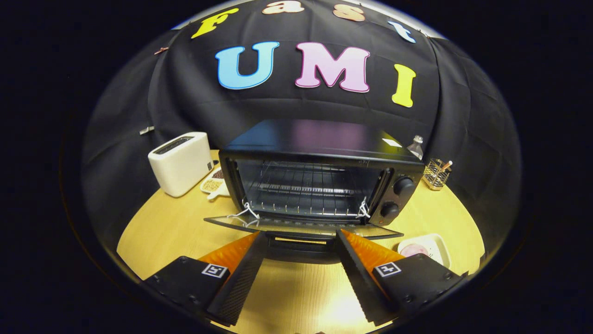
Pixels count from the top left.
How far off is the little square black-and-white marker @ (215, 271) from whoever took this picture in inches? Leave out the unit.
Answer:
2.3
Need the closer of the food @ (414, 251) and the door handle @ (301, 244) to the camera.
Answer:
door handle
closer one? the white sticker @ (392, 143) / the white toaster @ (180, 162)
Answer:
white sticker
